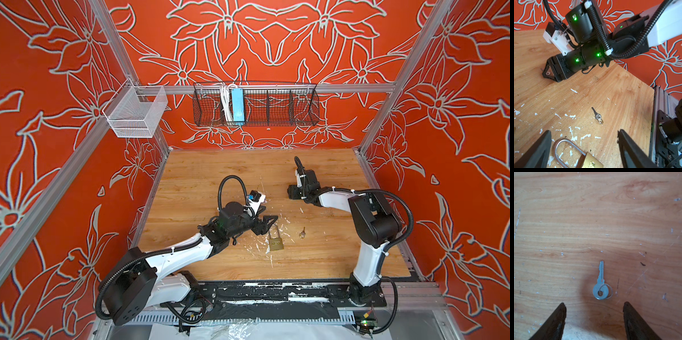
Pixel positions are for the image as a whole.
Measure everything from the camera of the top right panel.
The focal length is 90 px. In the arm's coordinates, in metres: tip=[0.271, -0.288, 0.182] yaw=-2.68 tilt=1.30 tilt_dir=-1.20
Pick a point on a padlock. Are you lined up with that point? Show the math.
Padlock: pixel (578, 154)
Spot straight below the gripper: (560, 163)
Error right in the image ≈ 0.042 m
Error up in the image ≈ 0.018 m
Image right, in the arm's axes = (cos(yaw), sin(yaw)) = (cos(-2.68), sin(-2.68)) = (-0.895, -0.445)
Image up, in the arm's axes = (-sin(yaw), cos(yaw)) = (0.445, -0.895)
Move = error right × image right + error up × image up = 0.042 × (-0.895, -0.445) + 0.018 × (0.445, -0.895) = (-0.030, -0.035) m
Target = tip + move = (0.271, -0.288) + (-0.030, -0.035) = (0.241, -0.323) m
Distance to move = √((-0.030)² + (-0.035)²) = 0.046 m
Lined up (within 0.02 m)? 0.046 ≥ 0.02, so no
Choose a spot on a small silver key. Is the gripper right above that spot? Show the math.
Small silver key: pixel (597, 116)
Spot straight below the gripper: (560, 163)
Error right in the image ≈ 0.101 m
Error up in the image ≈ 0.115 m
Image right, in the arm's axes = (cos(yaw), sin(yaw)) = (cos(-2.68), sin(-2.68)) = (-0.895, -0.445)
Image up, in the arm's axes = (-sin(yaw), cos(yaw)) = (0.445, -0.895)
Move = error right × image right + error up × image up = 0.101 × (-0.895, -0.445) + 0.115 × (0.445, -0.895) = (-0.039, -0.148) m
Target = tip + move = (0.271, -0.288) + (-0.039, -0.148) = (0.232, -0.436) m
Distance to move = √((-0.039)² + (-0.148)²) = 0.153 m
Lined up (within 0.02 m)? 0.153 ≥ 0.02, so no
